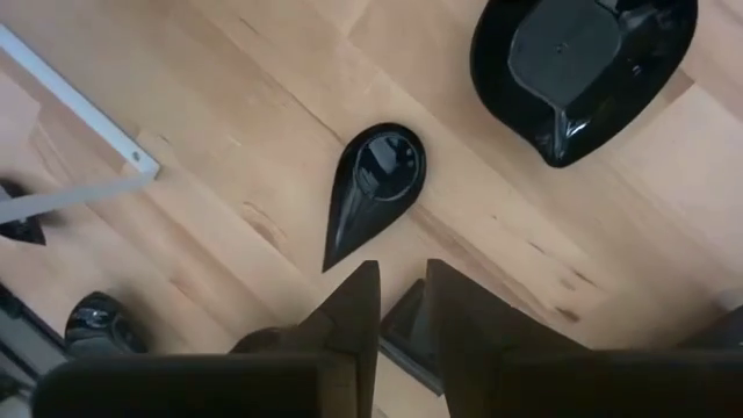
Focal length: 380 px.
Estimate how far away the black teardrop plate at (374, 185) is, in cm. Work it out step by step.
Real size: about 4.6 cm
Edge pixels: (332, 191), (407, 207)
Size in pixels = sqrt((407 - 332)^2 + (207 - 191)^2) = 77 px
Depth = focal length * real size / size in pixels = 380 * 4.6 / 77 = 22.7 cm
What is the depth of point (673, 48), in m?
0.16
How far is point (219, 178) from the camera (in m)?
0.26
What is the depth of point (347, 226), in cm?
22.7
